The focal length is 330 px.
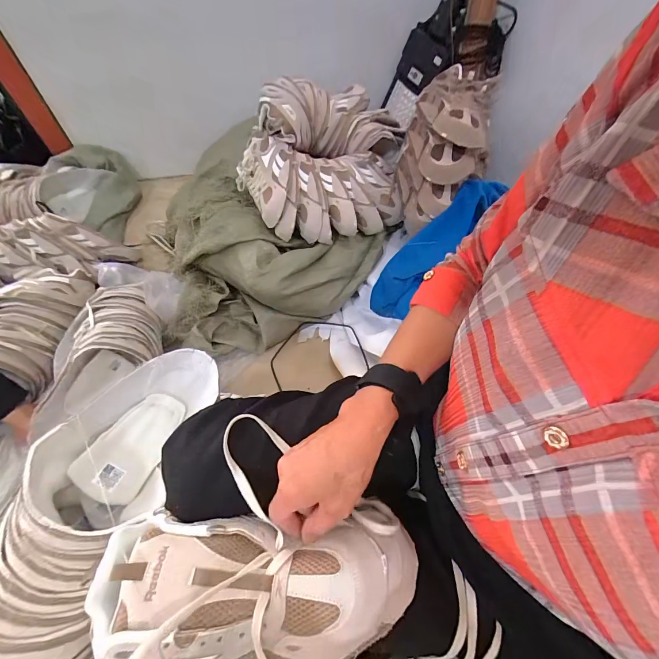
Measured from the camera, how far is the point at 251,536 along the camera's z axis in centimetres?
28.1

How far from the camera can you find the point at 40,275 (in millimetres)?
775

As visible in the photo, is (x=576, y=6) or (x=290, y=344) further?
(x=576, y=6)

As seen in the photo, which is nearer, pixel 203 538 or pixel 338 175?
pixel 203 538

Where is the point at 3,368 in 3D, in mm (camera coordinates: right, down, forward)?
(-694, 83, 696)

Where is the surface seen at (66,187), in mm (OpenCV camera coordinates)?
(-792, -428, 987)

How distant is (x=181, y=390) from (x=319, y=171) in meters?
0.598

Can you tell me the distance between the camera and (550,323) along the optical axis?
171mm

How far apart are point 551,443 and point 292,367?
2.363ft

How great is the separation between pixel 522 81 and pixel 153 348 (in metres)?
1.336

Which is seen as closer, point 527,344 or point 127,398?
point 527,344

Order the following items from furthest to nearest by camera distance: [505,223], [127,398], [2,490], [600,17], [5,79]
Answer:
1. [600,17]
2. [5,79]
3. [2,490]
4. [127,398]
5. [505,223]

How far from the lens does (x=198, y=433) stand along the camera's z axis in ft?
1.019

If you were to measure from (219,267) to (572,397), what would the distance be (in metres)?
0.818

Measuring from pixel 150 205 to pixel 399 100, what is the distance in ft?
3.174

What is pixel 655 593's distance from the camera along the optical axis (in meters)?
0.133

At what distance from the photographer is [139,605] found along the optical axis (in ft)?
0.782

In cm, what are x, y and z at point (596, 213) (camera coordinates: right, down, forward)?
(12.8, -5.6, 15.7)

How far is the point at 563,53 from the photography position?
1.039 m

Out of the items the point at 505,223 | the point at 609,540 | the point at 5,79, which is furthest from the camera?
the point at 5,79

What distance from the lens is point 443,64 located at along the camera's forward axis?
3.515 feet

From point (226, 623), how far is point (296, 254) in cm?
64.1

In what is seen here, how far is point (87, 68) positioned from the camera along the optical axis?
86.8 cm
